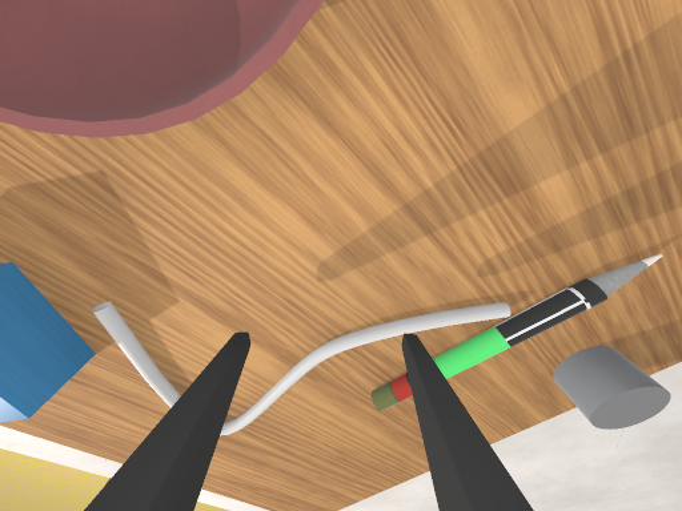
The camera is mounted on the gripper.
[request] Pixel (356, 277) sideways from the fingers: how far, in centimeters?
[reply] 1.3 cm right
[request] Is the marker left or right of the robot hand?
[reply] right
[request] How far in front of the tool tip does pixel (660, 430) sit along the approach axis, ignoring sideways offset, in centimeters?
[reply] approx. 2.6 cm
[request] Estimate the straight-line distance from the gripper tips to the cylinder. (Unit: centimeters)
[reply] approx. 13.8 cm
